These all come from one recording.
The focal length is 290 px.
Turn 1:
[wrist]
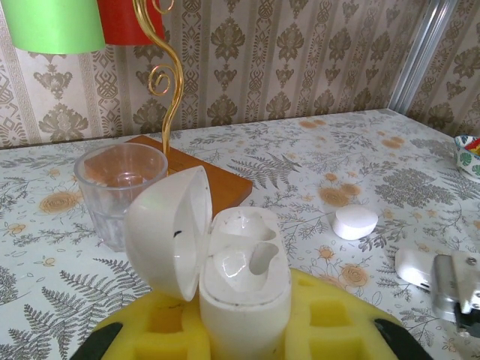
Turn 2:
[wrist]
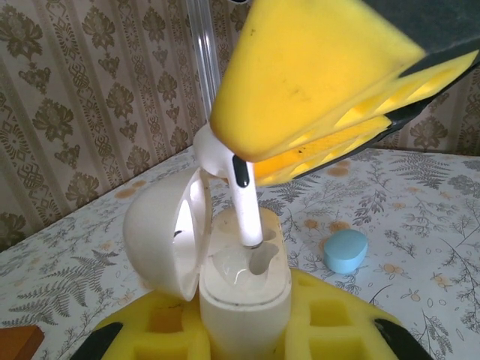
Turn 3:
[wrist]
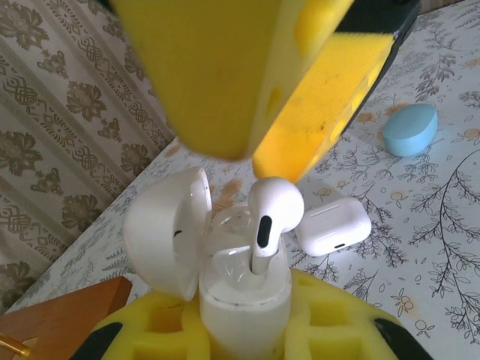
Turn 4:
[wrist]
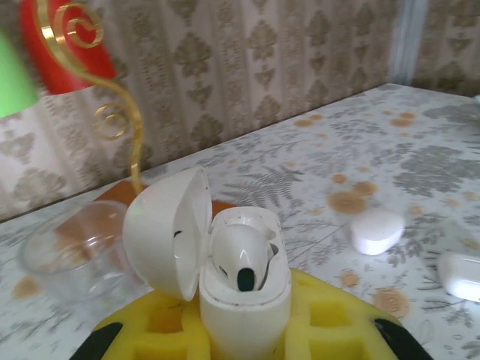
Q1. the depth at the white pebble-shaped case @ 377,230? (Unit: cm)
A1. 28.9

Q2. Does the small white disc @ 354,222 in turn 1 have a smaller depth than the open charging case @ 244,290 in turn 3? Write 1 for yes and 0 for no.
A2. 0

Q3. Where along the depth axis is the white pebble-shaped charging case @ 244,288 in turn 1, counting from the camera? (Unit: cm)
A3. 6.1

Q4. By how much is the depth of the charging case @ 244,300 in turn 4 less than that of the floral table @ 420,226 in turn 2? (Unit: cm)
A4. 32.6

